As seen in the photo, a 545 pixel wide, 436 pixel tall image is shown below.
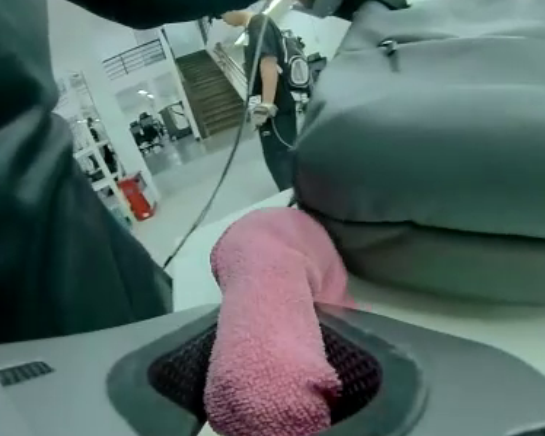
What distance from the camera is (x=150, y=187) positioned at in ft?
8.832

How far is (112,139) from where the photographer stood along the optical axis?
236.0cm

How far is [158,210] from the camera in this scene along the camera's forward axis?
260.2 centimetres

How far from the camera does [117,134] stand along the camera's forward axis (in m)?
2.378

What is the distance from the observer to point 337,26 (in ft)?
9.436

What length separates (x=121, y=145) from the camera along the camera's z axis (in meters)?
2.440

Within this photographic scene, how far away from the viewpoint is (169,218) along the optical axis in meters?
2.381

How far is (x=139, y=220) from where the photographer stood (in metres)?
2.485

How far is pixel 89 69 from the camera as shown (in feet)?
6.295
